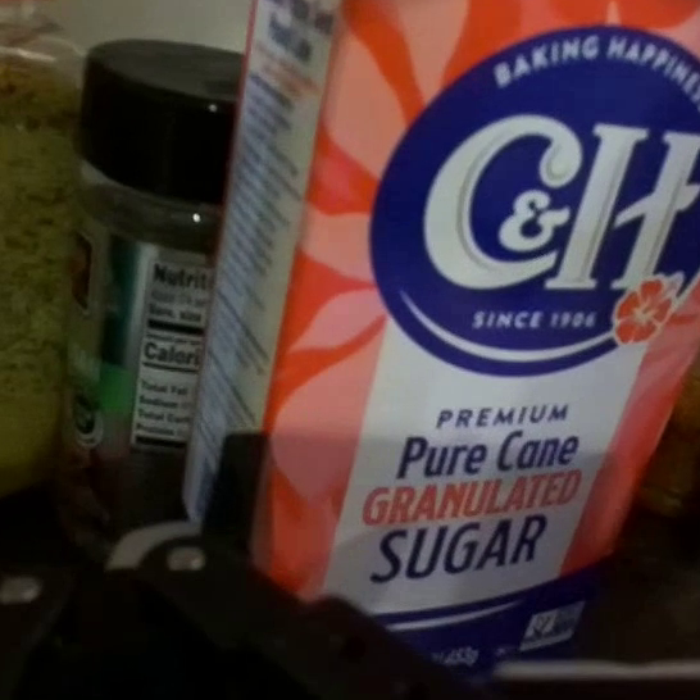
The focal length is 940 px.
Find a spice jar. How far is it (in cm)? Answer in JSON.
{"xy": [163, 85], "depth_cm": 17.9}
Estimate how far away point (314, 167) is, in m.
0.140
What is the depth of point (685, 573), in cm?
28.2
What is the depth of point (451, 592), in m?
0.201
